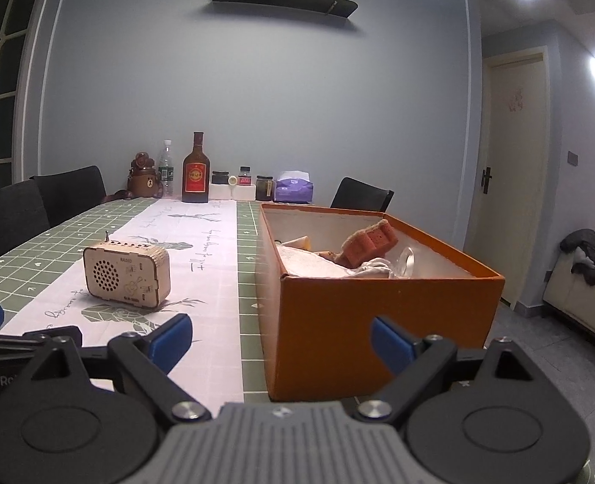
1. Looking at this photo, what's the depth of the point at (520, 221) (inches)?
about 79.9 inches
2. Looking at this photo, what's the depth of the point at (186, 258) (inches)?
about 20.9 inches
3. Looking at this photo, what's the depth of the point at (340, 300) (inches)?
about 8.1 inches
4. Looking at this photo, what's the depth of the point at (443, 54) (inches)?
about 47.8 inches
